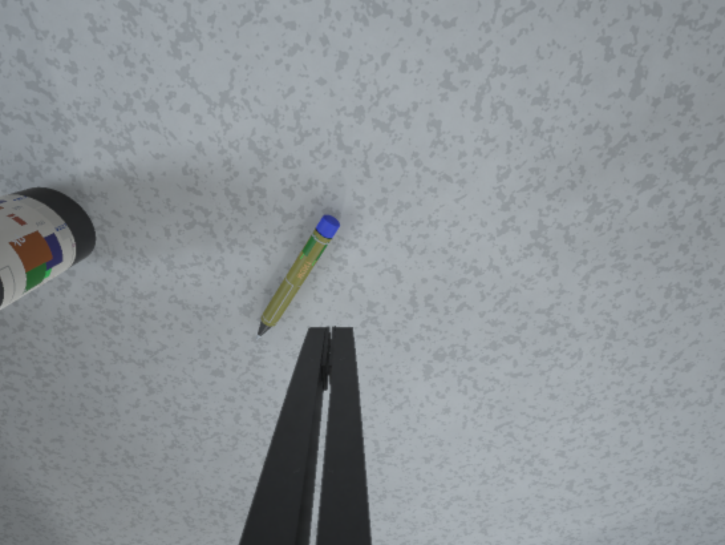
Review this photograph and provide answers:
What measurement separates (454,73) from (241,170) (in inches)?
4.29

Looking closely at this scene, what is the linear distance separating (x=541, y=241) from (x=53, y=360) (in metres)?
0.31

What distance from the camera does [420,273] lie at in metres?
0.20

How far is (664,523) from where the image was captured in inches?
12.20

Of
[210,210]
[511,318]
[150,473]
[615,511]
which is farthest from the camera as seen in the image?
[615,511]

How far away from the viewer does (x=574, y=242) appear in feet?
0.62

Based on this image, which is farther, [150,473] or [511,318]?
[150,473]

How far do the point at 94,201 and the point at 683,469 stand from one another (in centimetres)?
43.7

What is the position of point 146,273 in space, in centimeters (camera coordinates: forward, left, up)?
(19.5, 12.4, 0.0)

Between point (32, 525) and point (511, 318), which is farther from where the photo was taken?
point (32, 525)

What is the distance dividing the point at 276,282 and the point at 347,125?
0.09 m

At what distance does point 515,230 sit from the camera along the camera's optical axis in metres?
0.18

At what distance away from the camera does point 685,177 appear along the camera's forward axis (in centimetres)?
17.2

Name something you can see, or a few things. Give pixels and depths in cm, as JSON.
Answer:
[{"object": "pen", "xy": [299, 271], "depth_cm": 18.4}, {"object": "bottle", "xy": [1, 253], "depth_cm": 13.6}]

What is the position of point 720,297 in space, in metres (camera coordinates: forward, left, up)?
(0.205, -0.204, -0.013)

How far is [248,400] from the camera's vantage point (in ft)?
0.80

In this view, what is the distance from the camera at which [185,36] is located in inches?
5.60

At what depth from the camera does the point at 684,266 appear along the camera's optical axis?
195 millimetres
